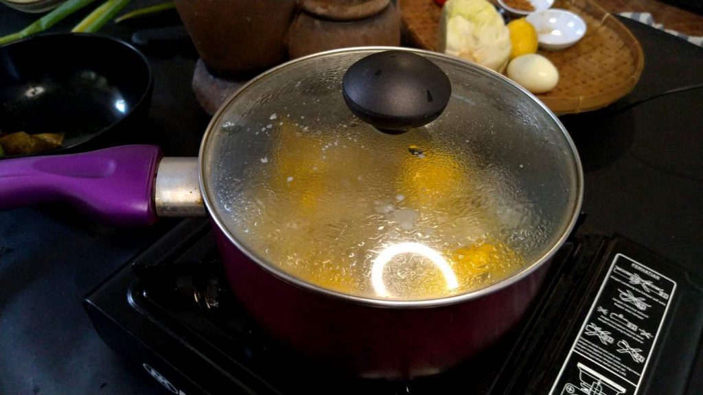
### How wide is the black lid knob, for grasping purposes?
About 2.0 in

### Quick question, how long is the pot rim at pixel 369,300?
About 6.6 in

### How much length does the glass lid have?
About 7.7 in

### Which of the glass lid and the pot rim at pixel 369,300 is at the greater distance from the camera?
The glass lid

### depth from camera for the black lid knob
About 11.0 in

